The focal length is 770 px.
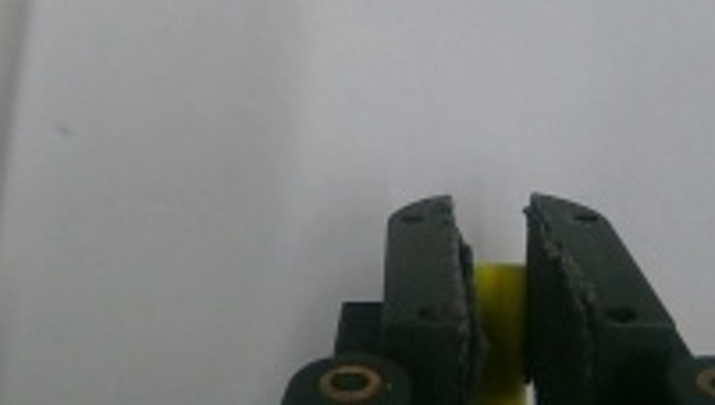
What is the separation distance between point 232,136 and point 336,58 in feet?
0.074

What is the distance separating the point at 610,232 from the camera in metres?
0.090

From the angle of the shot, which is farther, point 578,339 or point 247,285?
point 247,285

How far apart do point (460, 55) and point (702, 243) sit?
0.175ft

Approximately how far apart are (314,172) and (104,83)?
0.040m

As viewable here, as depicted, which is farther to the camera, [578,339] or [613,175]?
[613,175]

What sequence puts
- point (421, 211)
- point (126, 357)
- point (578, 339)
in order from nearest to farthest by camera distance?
point (578, 339), point (421, 211), point (126, 357)

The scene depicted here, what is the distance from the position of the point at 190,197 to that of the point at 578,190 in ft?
0.217

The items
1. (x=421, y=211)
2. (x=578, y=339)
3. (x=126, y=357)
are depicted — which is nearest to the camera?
(x=578, y=339)

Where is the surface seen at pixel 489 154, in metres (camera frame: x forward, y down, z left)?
(0.133, -0.008, -0.023)

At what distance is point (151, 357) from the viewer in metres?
0.128

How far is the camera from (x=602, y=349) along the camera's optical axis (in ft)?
0.237

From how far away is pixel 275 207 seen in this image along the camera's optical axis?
0.132 metres

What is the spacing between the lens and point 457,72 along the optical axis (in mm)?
136

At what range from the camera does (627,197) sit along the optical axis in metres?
0.130

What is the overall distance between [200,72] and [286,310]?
44 millimetres

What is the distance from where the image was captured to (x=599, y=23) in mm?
137

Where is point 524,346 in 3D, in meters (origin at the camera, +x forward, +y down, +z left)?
(0.095, 0.018, -0.021)

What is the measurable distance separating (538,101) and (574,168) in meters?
0.014

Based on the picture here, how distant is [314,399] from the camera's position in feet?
0.227

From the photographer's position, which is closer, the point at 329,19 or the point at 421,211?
the point at 421,211

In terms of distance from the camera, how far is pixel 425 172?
133 mm

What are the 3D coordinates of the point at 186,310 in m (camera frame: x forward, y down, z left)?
(0.129, 0.018, 0.028)
